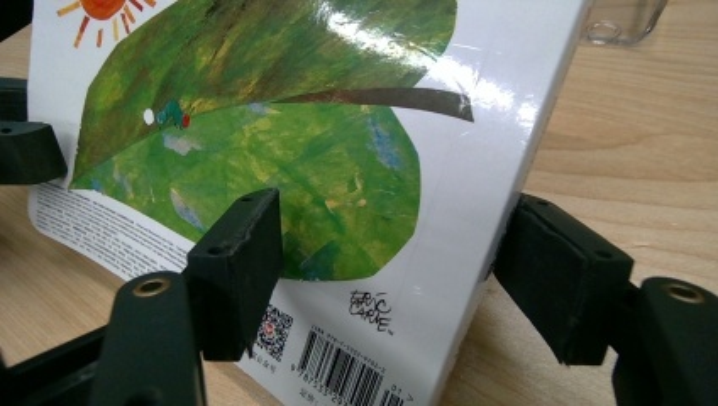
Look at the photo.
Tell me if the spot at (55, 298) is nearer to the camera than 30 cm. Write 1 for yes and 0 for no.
1
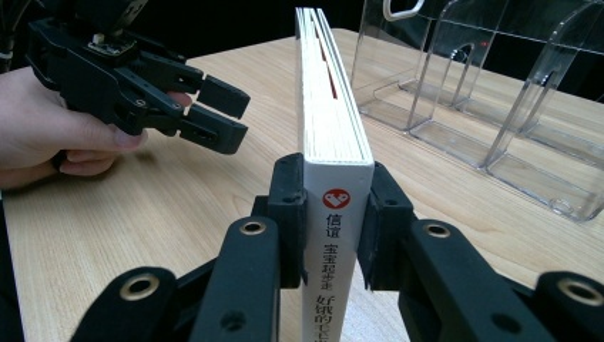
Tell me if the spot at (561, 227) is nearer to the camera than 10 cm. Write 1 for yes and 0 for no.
0
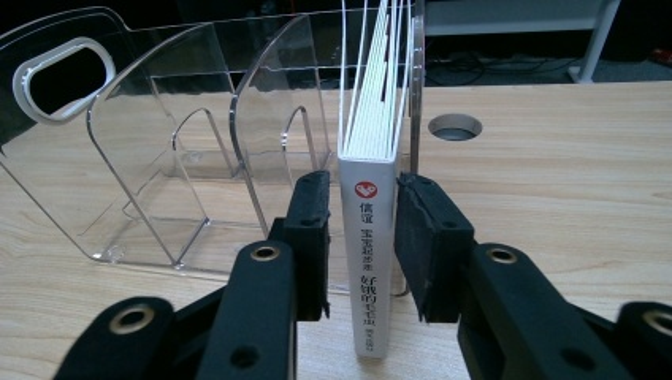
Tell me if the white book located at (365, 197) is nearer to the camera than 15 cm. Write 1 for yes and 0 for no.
1
